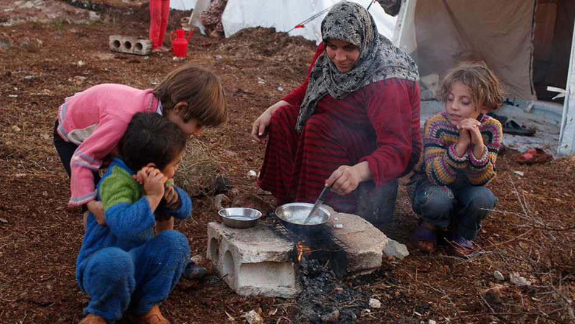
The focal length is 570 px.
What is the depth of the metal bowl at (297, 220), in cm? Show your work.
Endpoints: (274, 214), (331, 214)
True size ~ 28.4 cm
Size in the image = 331 - 274 = 57 px
Depth = focal length * true size / size in the image = 570 * 28.4 / 57 = 284.0 cm
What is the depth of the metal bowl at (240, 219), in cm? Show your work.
Endpoints: (218, 214), (262, 214)
True size ~ 21.2 cm
Size in the image = 262 - 218 = 44 px
Depth = focal length * true size / size in the image = 570 * 21.2 / 44 = 274.6 cm
